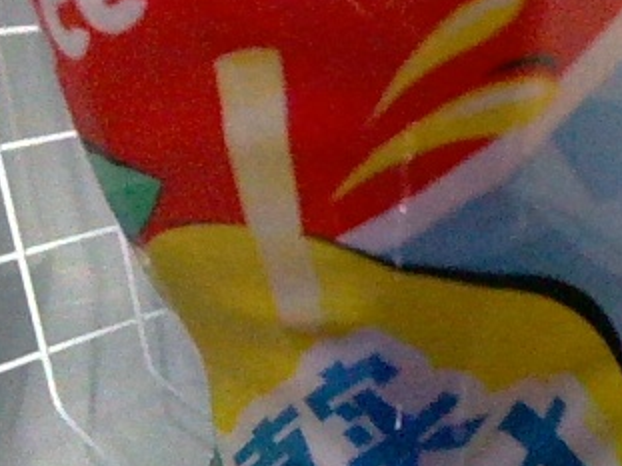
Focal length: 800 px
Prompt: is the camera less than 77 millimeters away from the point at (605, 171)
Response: Yes.

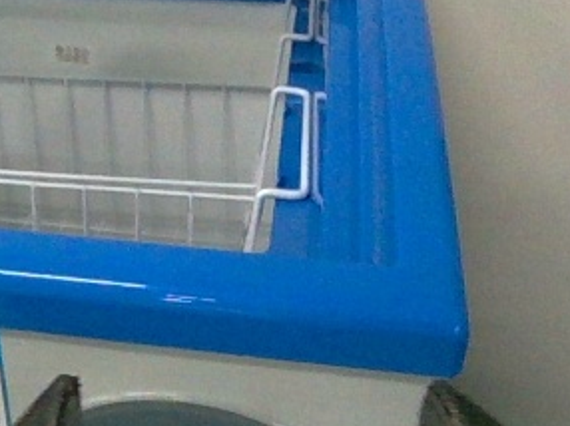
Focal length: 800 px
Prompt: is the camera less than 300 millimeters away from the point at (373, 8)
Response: No.

